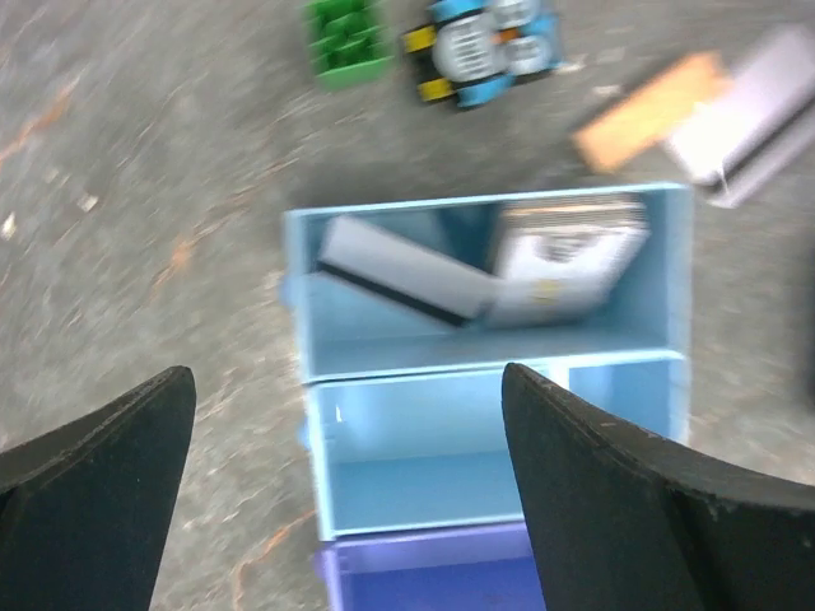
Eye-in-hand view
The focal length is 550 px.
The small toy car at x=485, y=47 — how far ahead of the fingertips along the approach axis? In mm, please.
Still 190 mm.
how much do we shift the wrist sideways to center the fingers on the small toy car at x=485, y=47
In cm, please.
Roughly 6.8 cm right.
